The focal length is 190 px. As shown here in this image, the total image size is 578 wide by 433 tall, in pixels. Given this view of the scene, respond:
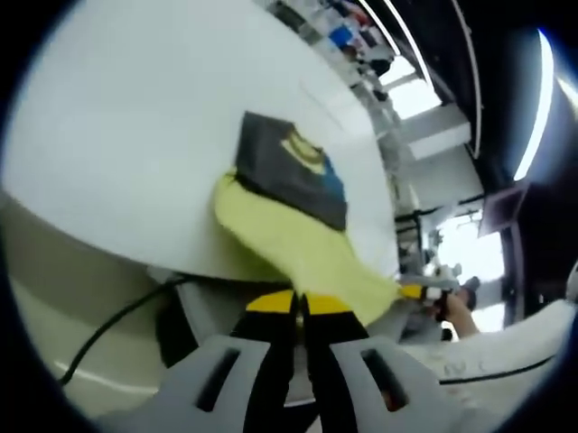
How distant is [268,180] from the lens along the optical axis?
307 mm

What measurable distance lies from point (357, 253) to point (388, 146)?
3.424 m

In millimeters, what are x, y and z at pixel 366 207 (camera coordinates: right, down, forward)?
(249, -13, 663)

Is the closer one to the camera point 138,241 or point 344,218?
point 138,241

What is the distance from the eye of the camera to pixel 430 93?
14.512 feet

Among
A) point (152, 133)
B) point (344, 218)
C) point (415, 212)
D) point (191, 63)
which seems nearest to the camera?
point (152, 133)

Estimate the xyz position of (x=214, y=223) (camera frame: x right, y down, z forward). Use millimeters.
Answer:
(-110, 17, 239)

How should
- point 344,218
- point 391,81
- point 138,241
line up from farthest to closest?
1. point 391,81
2. point 344,218
3. point 138,241

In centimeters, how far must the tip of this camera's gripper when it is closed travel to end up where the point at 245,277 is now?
15.1

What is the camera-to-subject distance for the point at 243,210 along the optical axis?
26.5cm

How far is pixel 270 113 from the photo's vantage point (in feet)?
1.273

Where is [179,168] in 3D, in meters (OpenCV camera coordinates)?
(-0.156, -0.056, 0.216)

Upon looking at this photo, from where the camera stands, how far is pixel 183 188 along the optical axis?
0.711ft

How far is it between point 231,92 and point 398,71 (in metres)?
8.526

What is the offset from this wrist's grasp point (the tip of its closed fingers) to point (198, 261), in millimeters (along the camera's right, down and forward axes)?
(-119, 12, 84)

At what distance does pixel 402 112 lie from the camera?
512.7cm

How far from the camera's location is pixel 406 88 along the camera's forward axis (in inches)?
201.63

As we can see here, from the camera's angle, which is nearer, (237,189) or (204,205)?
(204,205)

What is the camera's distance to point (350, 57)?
1.843 metres

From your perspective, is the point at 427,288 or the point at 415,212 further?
the point at 415,212

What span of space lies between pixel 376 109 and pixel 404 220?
5.724 feet

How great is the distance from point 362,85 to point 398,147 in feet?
5.463

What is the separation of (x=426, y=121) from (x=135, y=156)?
5027 mm

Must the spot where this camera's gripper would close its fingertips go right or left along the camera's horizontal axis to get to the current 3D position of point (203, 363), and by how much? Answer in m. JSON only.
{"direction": "left", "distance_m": 0.034}

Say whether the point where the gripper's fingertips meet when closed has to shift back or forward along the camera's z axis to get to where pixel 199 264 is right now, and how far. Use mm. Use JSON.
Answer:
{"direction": "forward", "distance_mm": 84}

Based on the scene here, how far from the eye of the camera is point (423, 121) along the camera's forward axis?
3.480 m

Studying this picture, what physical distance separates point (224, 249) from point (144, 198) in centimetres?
12.6
